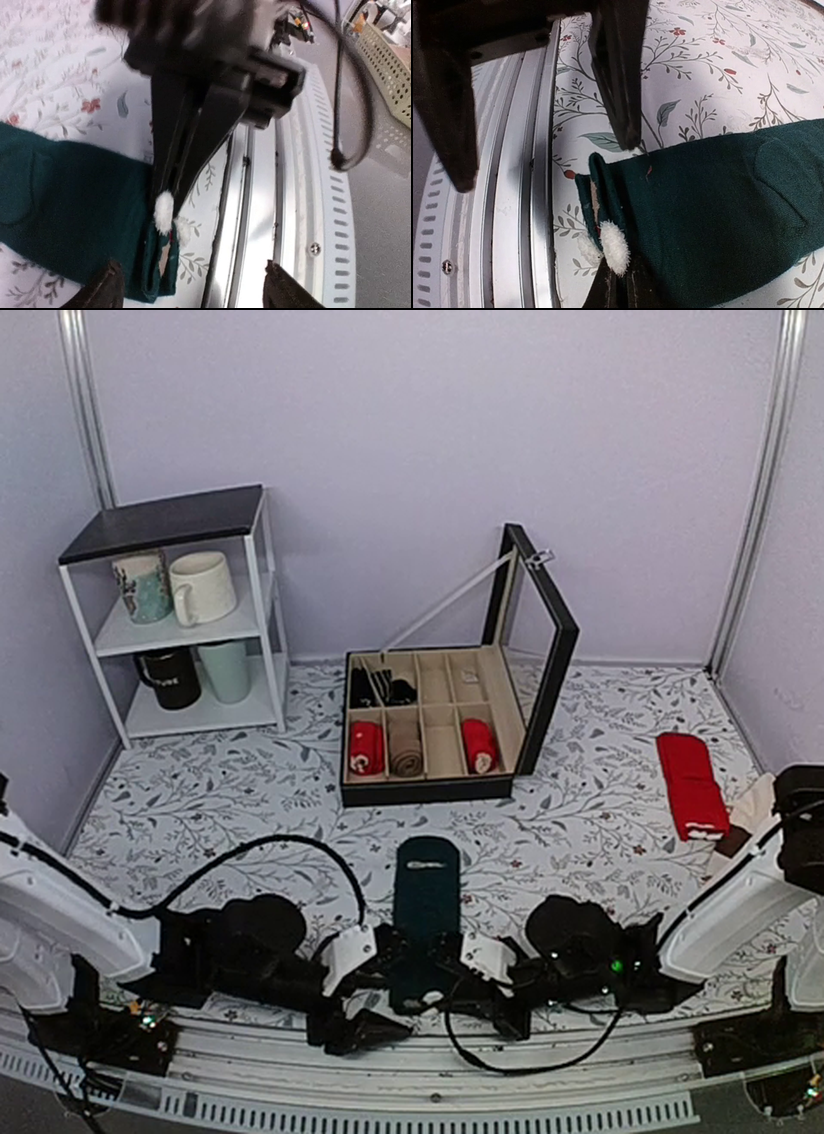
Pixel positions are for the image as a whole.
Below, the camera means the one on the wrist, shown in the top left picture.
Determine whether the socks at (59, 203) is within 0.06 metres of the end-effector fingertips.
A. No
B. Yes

A. No

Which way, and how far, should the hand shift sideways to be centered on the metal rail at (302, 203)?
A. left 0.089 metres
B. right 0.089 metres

B. right 0.089 metres

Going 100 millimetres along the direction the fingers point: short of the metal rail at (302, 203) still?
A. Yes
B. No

B. No

